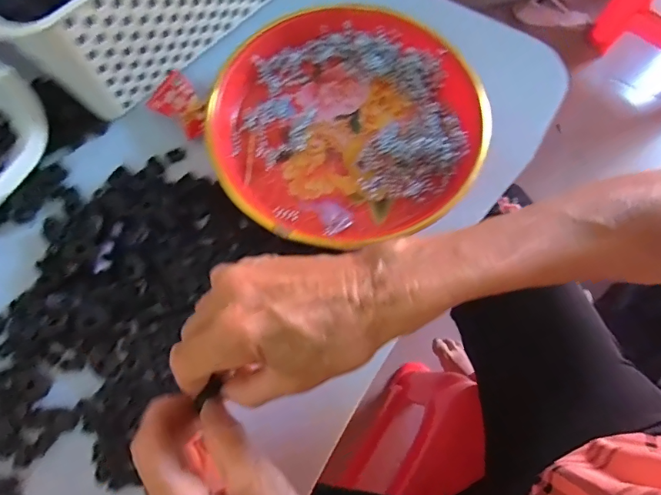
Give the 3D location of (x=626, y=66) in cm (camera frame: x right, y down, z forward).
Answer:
(88.8, -54.0, 131.0)

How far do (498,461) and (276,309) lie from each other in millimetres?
376

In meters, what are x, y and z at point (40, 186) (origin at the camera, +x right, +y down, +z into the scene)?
(-0.230, -0.048, 0.374)

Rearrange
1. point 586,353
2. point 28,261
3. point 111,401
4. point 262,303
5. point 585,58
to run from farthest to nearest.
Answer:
1. point 585,58
2. point 586,353
3. point 28,261
4. point 111,401
5. point 262,303

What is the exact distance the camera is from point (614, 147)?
1.510 metres

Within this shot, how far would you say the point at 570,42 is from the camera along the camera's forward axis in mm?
1491

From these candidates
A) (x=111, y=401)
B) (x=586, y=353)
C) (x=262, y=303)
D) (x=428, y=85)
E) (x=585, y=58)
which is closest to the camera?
(x=262, y=303)

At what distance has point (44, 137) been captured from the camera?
37.1cm

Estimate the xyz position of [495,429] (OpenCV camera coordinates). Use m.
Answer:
(0.180, 0.199, 0.469)

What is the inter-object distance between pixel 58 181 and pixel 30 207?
0.095 feet

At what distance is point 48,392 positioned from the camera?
317 millimetres

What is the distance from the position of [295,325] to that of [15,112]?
305 millimetres

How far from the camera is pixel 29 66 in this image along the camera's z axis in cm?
34.0

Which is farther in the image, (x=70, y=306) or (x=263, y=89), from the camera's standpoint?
(x=263, y=89)

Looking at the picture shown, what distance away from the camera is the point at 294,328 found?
0.210 metres

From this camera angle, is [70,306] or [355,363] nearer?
[355,363]

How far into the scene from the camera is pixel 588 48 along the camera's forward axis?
1458mm

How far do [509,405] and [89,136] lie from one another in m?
0.484

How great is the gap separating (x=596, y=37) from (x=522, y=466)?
147.6 centimetres

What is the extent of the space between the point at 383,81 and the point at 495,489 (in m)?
0.421

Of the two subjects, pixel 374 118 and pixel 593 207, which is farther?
pixel 374 118

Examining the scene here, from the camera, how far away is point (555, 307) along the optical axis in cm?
46.6

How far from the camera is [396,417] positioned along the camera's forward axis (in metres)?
0.834
